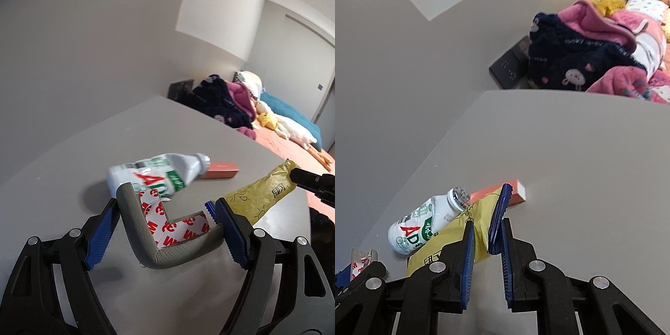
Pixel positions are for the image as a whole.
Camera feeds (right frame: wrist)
Estimate how far from the lens the point at (363, 203) is. Use inches. A rough figure will do. 14 inches
Camera-wise, the point at (497, 1) or the point at (434, 213), which is closer? the point at (434, 213)
What's the depth of the point at (338, 183) in this frame? Use inches. A rough figure will do. 13 inches
Which has the larger distance to the camera, the point at (526, 222) or the point at (366, 312)? the point at (526, 222)
how far the point at (338, 183) from the point at (406, 131)
Use inches. A rough figure will do. 7 inches
In three-dimensional space, how far apart are the point at (366, 312) and the point at (434, 213)? Use inches. A rough figure will do. 8 inches
